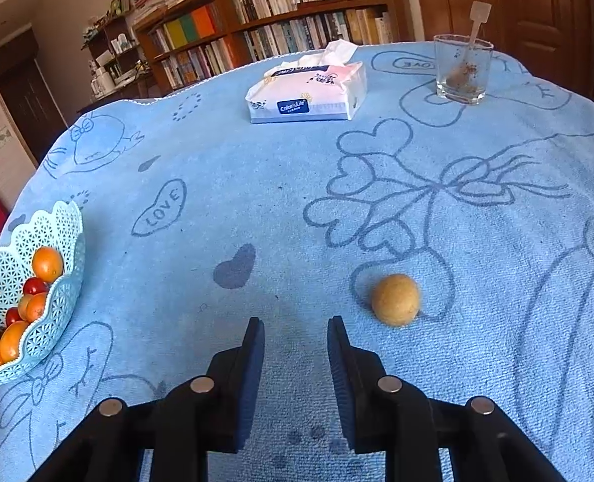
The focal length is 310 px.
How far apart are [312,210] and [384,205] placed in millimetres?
54

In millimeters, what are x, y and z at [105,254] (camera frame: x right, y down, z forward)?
(-187, 13, 258)

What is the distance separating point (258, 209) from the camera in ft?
0.806

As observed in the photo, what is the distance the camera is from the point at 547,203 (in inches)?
6.81

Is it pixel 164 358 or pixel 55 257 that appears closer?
pixel 164 358

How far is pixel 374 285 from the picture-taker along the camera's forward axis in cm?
17.2

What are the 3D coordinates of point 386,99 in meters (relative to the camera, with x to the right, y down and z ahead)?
(0.104, -0.165, 0.324)

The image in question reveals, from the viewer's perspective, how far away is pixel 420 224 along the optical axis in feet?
0.637

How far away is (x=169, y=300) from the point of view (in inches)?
7.97

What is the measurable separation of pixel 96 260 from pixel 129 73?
89.72 inches

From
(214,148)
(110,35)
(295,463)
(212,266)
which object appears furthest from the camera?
(110,35)

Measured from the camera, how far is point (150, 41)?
158.0 cm

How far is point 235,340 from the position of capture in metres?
0.170

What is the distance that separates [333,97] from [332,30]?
109.3 cm

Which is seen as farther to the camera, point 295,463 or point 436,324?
point 436,324

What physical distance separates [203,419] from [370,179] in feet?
0.694

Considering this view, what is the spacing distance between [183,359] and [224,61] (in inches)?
68.17

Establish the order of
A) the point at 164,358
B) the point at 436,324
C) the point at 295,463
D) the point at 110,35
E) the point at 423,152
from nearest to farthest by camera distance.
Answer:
the point at 295,463 < the point at 436,324 < the point at 164,358 < the point at 423,152 < the point at 110,35

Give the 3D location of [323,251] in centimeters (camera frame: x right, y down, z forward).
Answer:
(1.7, 0.7, 20.0)

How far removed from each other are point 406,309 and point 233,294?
108 millimetres

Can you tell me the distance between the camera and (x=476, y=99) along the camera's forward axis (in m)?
0.290

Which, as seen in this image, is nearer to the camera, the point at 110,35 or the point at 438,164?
the point at 438,164

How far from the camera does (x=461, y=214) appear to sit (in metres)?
0.190
